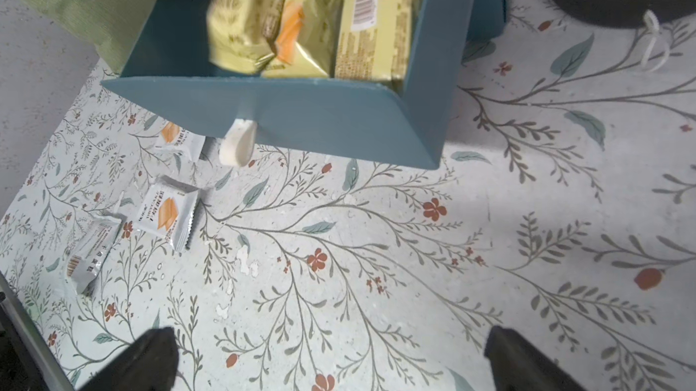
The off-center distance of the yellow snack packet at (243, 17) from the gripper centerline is 0.049 m to the left.
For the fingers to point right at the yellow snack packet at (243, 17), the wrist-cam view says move up.
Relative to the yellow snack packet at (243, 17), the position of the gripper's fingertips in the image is lower.
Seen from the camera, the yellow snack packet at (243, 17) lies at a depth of 0.181 m.
